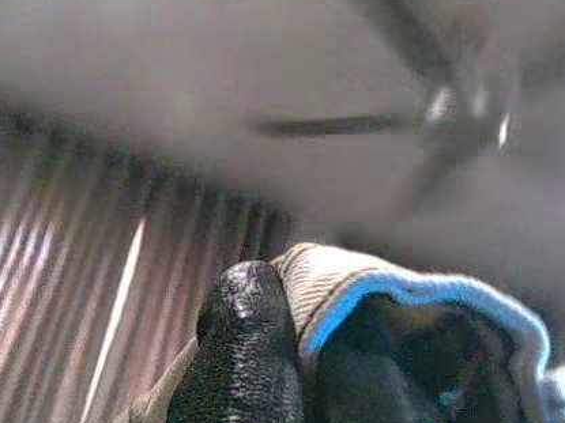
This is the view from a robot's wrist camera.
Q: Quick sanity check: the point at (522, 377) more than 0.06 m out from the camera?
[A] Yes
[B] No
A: A
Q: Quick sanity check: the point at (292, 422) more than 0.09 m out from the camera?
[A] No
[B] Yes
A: A
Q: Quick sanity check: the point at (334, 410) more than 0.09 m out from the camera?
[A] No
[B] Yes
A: A
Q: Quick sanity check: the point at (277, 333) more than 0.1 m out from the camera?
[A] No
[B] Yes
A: A
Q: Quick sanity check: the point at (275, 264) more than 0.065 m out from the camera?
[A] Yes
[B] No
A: A
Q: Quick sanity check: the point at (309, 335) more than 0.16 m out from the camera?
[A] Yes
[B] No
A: B
